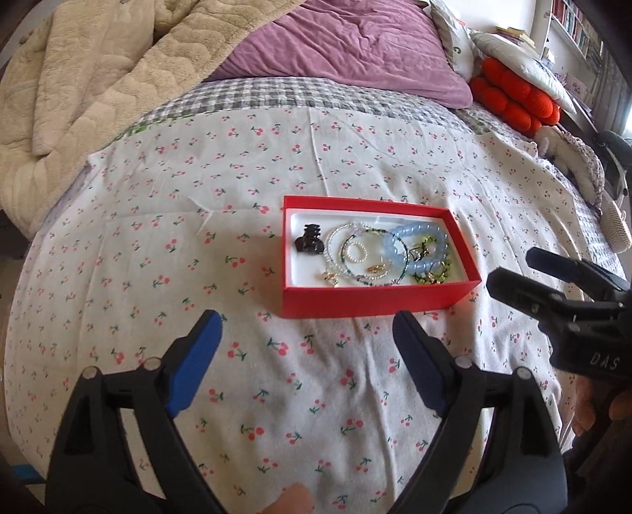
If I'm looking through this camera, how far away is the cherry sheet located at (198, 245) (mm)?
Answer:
229
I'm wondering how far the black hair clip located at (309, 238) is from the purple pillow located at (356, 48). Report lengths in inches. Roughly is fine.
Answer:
23
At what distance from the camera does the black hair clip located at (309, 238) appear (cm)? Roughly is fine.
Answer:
19
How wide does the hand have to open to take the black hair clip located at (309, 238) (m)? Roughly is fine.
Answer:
0.02
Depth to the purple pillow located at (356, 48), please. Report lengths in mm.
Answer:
457
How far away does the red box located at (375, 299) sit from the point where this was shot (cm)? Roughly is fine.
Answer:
18
